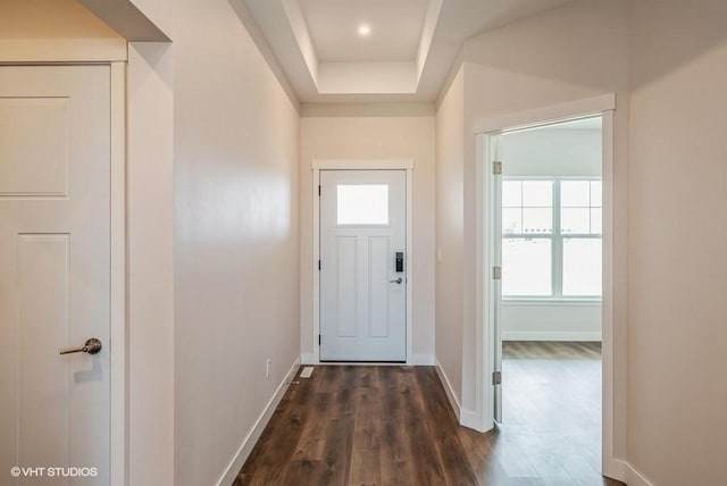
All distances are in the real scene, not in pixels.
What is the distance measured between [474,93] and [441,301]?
76.4 inches

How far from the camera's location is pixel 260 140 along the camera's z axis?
2.63 meters

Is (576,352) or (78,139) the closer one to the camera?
(78,139)

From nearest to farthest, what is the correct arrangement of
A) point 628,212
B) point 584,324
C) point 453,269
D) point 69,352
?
point 69,352, point 628,212, point 453,269, point 584,324

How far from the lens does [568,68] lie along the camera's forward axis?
226 centimetres

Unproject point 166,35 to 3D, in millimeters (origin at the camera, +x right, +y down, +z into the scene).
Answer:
(-751, -790, 1416)

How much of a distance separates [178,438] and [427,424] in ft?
6.03

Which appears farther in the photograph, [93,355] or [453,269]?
[453,269]

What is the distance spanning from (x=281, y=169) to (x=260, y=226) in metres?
0.78

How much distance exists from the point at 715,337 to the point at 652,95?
1.21 meters

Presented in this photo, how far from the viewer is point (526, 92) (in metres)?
2.42

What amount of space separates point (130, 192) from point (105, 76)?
0.48 meters

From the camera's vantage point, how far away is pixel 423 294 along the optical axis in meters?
4.06

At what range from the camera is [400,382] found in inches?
140

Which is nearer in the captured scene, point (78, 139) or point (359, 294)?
point (78, 139)

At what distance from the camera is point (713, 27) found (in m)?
1.58

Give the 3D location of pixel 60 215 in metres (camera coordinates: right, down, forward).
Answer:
(-1.22, -0.11, 1.50)

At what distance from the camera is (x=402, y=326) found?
4.07 m

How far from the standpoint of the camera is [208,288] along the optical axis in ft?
5.88

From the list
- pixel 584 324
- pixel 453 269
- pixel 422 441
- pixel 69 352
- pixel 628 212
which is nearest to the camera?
pixel 69 352

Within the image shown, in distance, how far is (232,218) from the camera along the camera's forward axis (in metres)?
2.12

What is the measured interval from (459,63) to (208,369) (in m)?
2.73

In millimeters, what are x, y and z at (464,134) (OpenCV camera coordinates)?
(749, -808, 2770)
